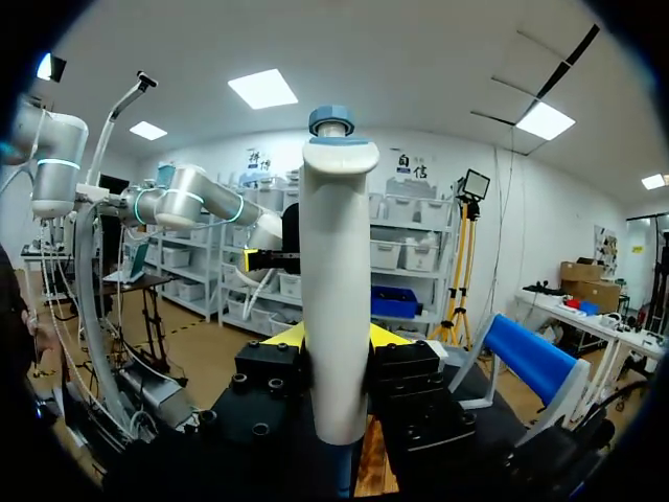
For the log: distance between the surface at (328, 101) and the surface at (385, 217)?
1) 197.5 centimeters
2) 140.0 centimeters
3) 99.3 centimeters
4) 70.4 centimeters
2
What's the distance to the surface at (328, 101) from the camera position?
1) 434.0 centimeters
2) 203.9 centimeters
2
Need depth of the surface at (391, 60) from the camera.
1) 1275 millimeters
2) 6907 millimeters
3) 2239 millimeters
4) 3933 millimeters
1
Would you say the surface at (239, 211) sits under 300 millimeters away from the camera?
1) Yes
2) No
2
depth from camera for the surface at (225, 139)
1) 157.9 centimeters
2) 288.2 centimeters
2
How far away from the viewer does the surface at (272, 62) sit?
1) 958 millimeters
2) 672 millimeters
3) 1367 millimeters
3
